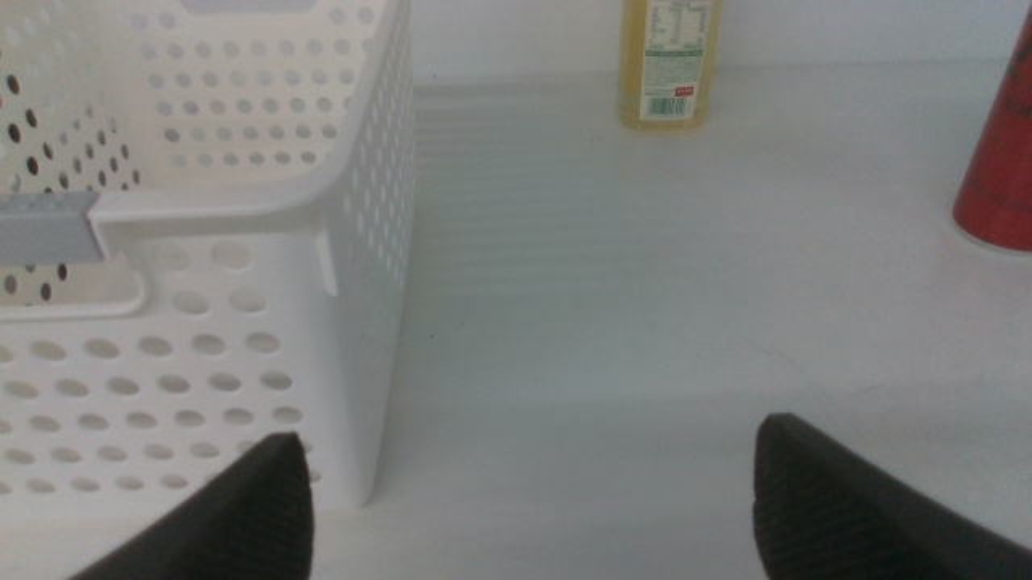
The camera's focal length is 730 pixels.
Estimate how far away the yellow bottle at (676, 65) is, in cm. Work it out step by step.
Actual span ≈ 6.2 cm
Edges: (620, 65), (713, 65)
Span in the image = 713 - 620 = 93 px
Distance = focal length × actual span / span in the image = 730 × 6.2 / 93 = 48.7 cm
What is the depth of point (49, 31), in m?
0.36
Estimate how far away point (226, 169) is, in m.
0.44
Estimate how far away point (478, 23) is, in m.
0.58
